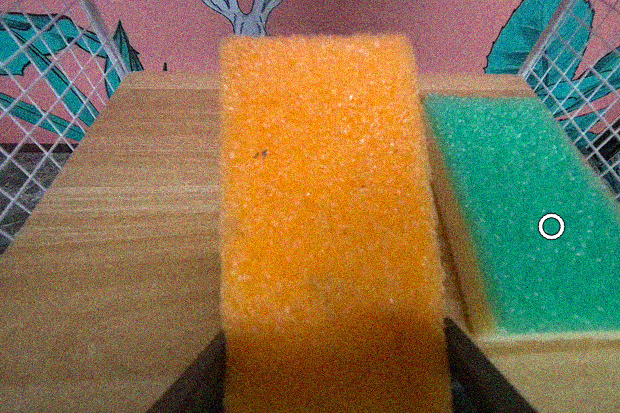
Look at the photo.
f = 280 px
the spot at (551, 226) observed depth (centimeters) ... 11
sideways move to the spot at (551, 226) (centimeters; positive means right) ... 9
